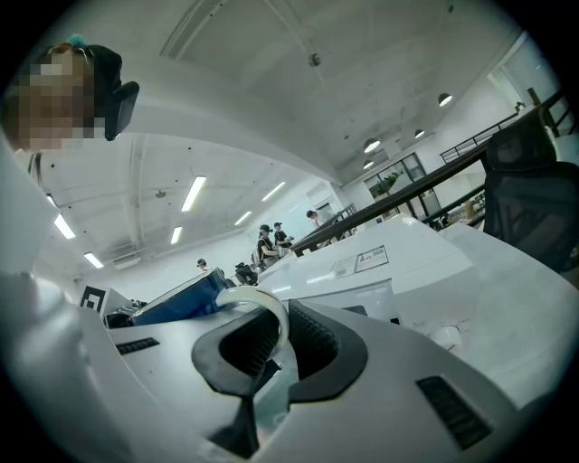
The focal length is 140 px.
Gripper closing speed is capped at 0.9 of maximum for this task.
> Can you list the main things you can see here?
Gripper jaws, a pale ring, a blue object, white surfaces, a black chair, people, ceiling lights
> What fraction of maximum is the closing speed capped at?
0.9 of maximum
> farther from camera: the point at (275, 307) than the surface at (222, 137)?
nope
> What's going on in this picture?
A fisheye view from a gripper shows its dark jaws at a pale ring-shaped object in a bright white room, with several people in the background.
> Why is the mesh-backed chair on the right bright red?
The chair on the right is black, not red.
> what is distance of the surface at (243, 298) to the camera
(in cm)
9.1
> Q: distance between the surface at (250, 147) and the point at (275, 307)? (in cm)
165.5
